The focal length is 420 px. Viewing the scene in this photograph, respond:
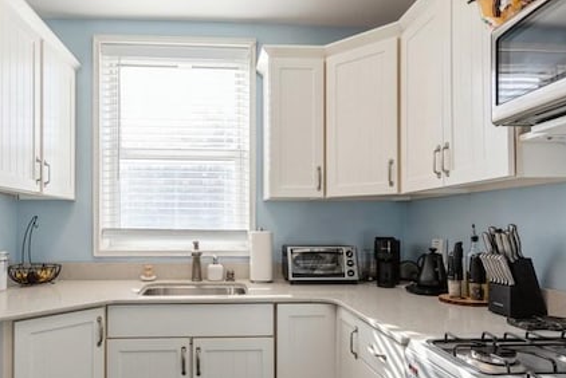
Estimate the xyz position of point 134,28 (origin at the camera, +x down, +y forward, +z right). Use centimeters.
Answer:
(-103, 269, -97)

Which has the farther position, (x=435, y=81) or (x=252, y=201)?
(x=252, y=201)

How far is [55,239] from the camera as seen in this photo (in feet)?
8.17

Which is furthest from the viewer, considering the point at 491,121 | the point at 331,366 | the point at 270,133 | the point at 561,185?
the point at 270,133

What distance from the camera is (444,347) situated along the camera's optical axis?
1.25 metres

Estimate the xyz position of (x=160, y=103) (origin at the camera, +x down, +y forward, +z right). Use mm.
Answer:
(-553, 2694, -809)

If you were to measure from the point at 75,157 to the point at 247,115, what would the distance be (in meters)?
1.14

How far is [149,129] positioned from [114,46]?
0.57 meters

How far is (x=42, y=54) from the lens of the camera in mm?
2096

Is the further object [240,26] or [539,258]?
[240,26]

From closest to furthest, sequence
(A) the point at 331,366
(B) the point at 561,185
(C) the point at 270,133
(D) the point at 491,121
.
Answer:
(D) the point at 491,121
(B) the point at 561,185
(A) the point at 331,366
(C) the point at 270,133

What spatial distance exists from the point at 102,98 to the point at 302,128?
1.30 m

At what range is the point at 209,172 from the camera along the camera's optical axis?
2737 mm

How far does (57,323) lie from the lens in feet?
5.48

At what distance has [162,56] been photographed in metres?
2.70

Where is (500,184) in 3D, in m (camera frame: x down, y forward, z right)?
(-0.01, 1.80, 0.86)

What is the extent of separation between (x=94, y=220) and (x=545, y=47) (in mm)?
2374

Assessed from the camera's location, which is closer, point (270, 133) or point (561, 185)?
point (561, 185)

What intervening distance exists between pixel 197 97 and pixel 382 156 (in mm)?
1245

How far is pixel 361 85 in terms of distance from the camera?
94.3 inches

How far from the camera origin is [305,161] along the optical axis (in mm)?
2474

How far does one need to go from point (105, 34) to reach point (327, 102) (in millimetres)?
1490

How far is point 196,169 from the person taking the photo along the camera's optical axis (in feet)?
8.92
